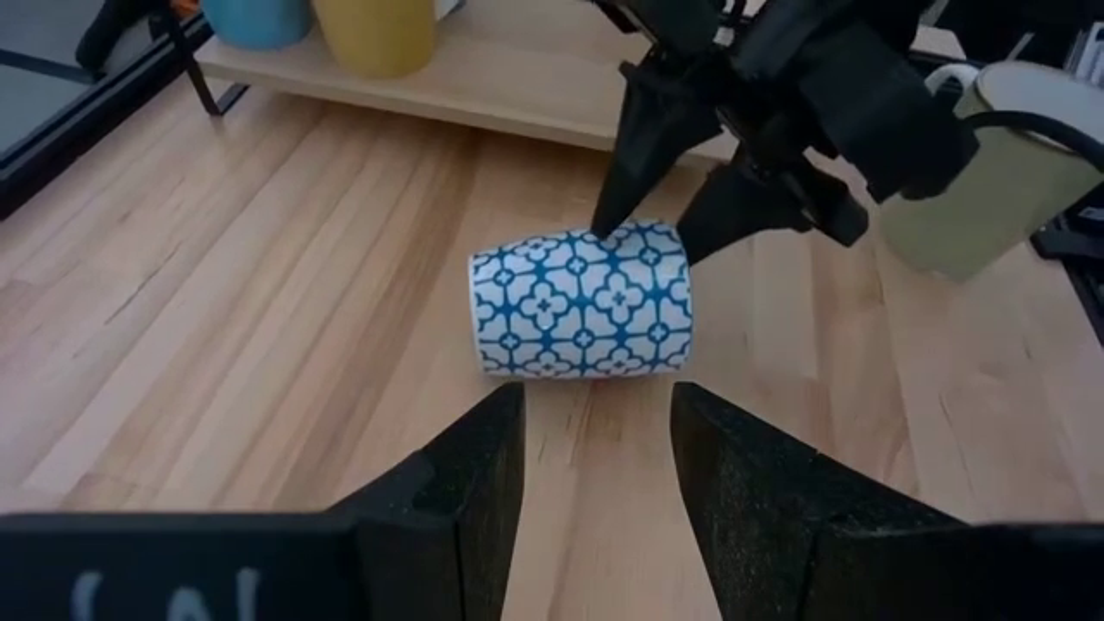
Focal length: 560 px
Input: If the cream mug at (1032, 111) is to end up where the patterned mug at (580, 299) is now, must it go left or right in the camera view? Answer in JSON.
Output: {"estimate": "left"}
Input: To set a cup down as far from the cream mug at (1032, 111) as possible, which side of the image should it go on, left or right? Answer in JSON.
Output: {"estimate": "left"}
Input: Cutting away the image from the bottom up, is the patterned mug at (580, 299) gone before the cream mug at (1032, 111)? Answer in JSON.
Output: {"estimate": "yes"}
